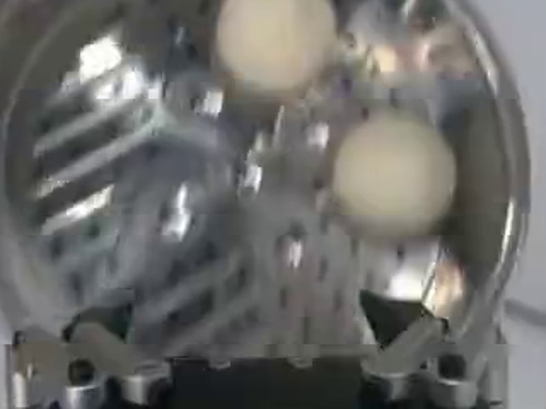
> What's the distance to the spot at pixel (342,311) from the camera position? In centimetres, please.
34.7 centimetres.
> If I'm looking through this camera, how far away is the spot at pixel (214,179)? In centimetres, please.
33.7 centimetres.
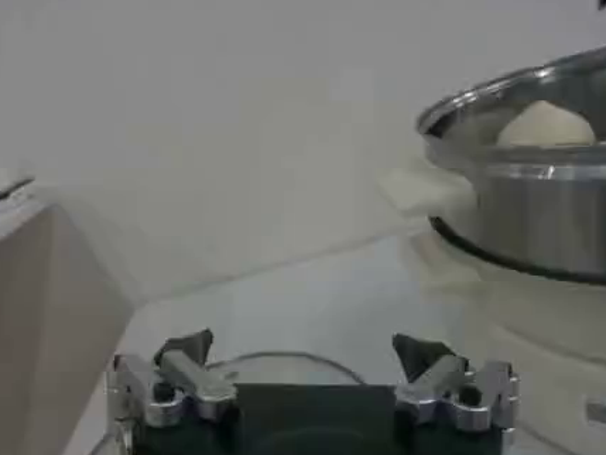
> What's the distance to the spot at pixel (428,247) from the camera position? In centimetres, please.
35.8 centimetres.
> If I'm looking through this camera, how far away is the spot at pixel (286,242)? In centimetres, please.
70.4 centimetres.
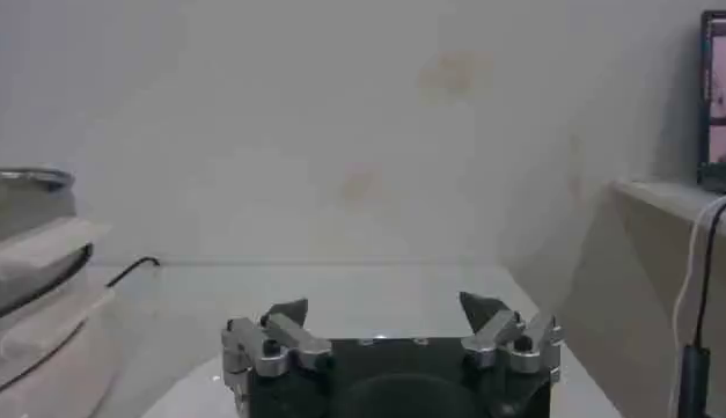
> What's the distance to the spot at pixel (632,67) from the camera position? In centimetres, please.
59.0 centimetres.
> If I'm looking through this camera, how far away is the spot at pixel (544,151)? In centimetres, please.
62.6 centimetres.
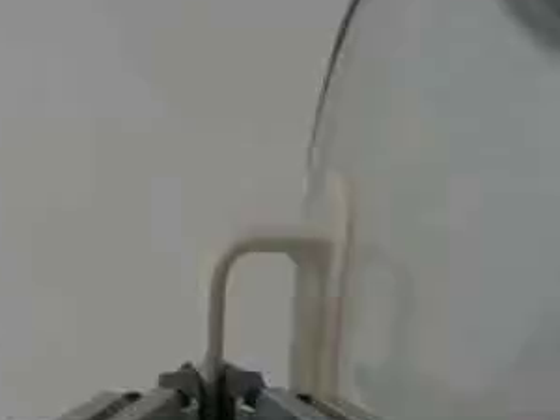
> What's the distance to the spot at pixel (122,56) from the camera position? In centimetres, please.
52.9 centimetres.
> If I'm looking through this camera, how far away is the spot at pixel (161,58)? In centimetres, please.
53.3 centimetres.
